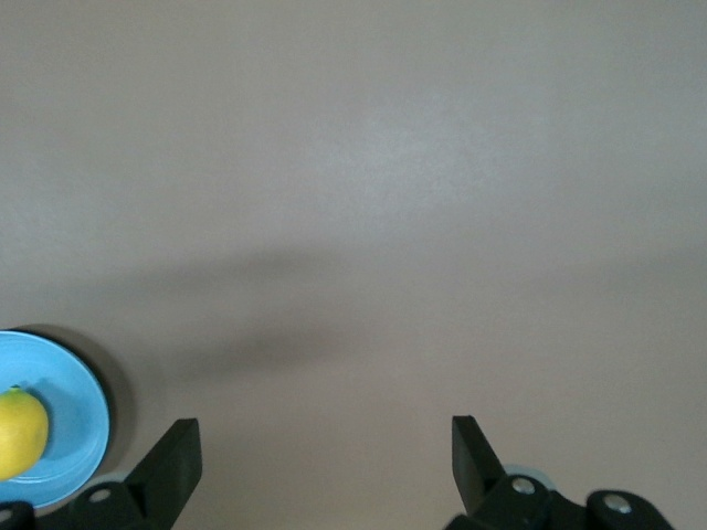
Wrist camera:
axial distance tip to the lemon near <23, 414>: 26.1 centimeters
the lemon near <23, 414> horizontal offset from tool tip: left by 32.8 centimeters
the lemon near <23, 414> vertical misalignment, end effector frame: down by 12.3 centimeters
